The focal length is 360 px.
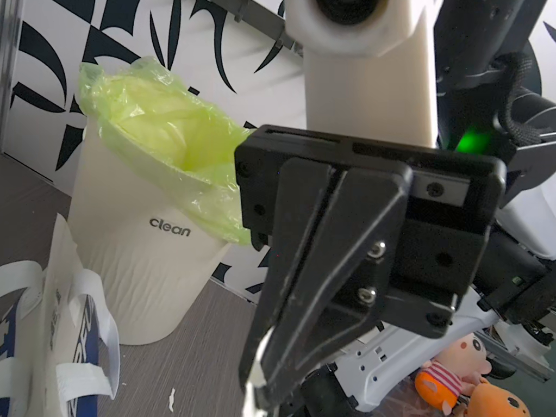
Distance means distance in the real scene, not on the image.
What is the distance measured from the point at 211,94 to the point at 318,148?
582mm

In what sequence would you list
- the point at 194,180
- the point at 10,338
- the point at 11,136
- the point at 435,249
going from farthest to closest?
1. the point at 11,136
2. the point at 194,180
3. the point at 10,338
4. the point at 435,249

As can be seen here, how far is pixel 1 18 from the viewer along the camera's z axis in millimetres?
629

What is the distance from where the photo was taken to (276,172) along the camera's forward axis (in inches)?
5.96

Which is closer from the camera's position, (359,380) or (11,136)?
(359,380)

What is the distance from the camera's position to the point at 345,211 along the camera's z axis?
0.125 m

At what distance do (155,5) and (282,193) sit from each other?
633 millimetres

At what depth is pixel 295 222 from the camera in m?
0.126

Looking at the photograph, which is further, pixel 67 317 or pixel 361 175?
pixel 67 317

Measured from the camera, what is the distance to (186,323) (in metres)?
0.623

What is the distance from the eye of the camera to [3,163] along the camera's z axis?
26.71 inches

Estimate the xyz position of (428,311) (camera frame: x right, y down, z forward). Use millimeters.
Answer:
(59, 40, 155)

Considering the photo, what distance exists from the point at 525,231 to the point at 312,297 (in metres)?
0.357

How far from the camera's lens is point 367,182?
0.130m

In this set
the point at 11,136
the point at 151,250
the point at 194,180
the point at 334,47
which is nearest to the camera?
the point at 334,47

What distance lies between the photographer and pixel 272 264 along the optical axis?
118mm

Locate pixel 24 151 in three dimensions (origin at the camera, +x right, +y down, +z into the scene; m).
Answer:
(-0.563, -0.119, 0.744)

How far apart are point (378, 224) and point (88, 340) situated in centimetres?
30.0

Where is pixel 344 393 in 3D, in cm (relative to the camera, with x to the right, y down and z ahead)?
(8.4, 22.6, 47.7)

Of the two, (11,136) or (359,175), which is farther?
(11,136)

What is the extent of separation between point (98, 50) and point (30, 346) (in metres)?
0.593

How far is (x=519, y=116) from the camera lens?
0.241m

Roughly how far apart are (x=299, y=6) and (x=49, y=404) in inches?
8.61
